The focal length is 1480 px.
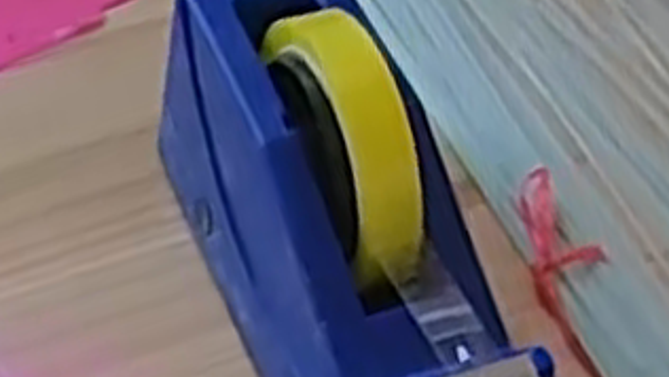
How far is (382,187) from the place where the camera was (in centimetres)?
49.0

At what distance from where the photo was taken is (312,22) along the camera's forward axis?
0.509 m

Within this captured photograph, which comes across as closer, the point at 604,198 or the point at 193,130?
the point at 193,130

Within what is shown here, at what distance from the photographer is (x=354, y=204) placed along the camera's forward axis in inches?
19.46

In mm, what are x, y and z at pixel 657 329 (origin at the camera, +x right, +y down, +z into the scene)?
(123, 54, 579)

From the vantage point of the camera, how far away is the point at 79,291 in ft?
1.874

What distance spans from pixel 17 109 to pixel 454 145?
0.185 m

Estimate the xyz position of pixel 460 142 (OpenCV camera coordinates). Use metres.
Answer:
(0.052, -0.019, 0.627)

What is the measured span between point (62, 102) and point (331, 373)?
21.3cm

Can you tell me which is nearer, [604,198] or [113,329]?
[113,329]

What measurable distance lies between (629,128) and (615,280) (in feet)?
0.283

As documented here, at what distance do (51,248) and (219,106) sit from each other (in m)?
0.104

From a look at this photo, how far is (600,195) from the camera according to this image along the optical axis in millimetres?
622

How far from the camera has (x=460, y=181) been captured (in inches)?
24.48

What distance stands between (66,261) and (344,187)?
0.470ft

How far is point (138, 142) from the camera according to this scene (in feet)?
2.056

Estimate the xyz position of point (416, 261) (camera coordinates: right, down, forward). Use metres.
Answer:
(0.026, 0.024, 0.487)

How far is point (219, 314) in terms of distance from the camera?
563 mm

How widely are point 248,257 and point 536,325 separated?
0.123 metres

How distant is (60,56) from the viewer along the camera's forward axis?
25.38 inches
